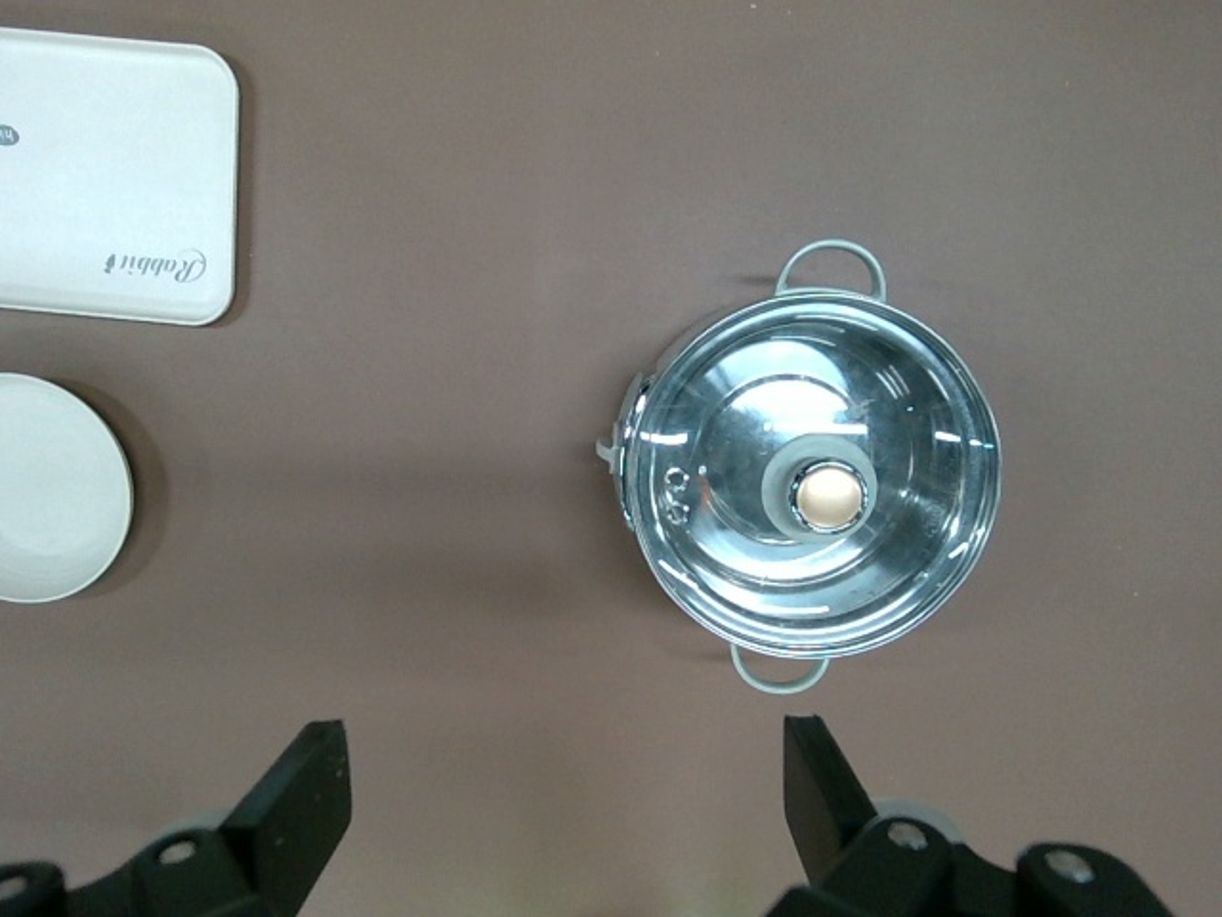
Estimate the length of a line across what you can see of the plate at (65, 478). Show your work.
Physical span ≈ 17.8 cm
Edge pixels: (66, 390), (66, 595)
Span in the image = 595 - 390 = 205 px
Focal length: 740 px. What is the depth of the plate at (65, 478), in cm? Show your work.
Distance = focal length × physical span / span in the image = 740 × 17.8 / 205 = 64.3 cm
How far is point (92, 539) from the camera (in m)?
0.64
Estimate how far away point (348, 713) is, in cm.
65.7
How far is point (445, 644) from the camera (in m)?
0.65
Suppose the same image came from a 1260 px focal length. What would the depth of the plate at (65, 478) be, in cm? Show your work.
Distance = focal length × physical span / span in the image = 1260 × 17.8 / 205 = 109.4 cm
